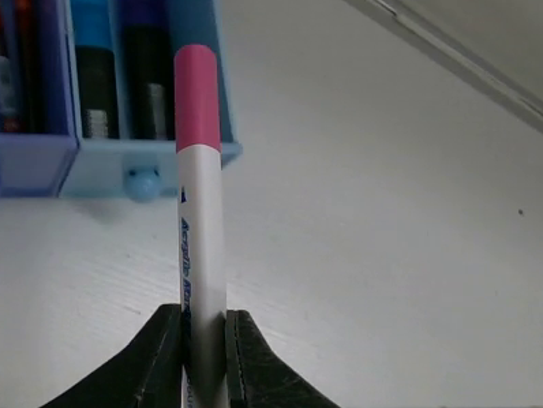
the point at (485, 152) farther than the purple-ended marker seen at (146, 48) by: 5.8 in
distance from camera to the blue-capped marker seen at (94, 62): 11.2 in
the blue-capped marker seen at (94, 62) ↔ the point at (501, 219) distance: 12.9 in
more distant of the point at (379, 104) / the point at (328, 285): the point at (379, 104)
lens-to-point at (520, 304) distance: 16.7 in
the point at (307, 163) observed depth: 14.2 in
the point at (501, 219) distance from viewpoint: 17.3 in
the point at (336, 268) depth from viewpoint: 13.7 in
